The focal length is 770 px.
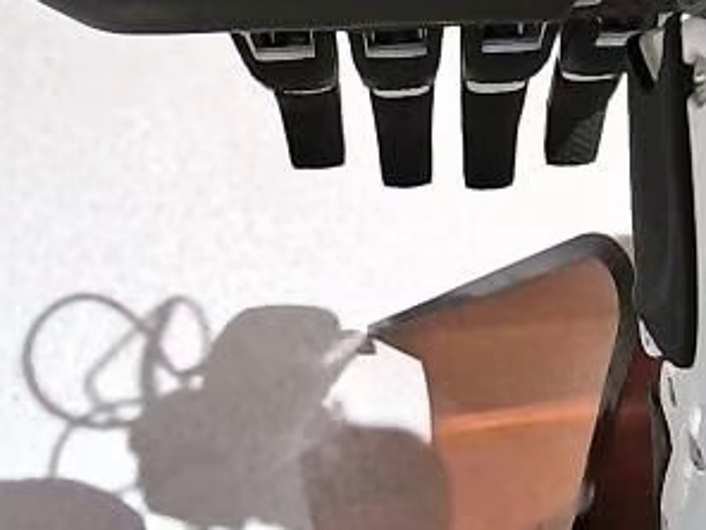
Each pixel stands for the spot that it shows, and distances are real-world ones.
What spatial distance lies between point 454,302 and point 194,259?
0.244 m

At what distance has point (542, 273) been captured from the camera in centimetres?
29.7

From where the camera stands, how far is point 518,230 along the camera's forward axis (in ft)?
2.078

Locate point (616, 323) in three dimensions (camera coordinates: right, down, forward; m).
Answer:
(0.089, 0.020, 0.253)

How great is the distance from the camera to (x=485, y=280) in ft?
1.158

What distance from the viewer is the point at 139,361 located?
53.8cm

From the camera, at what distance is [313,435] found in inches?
21.46

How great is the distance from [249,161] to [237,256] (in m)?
0.079

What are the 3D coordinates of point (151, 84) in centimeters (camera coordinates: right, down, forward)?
(-15.2, -13.9, 61.3)

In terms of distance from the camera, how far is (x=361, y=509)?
1.755 ft

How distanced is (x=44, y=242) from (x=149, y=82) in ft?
0.484

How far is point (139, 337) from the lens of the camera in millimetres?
544

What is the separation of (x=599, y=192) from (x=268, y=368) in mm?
322

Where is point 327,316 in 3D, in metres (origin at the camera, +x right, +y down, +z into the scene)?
(-0.017, 0.037, 0.577)

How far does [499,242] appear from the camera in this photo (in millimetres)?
626

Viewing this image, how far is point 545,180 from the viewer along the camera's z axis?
65.4 centimetres

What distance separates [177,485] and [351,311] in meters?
0.166

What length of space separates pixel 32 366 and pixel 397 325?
0.792 ft
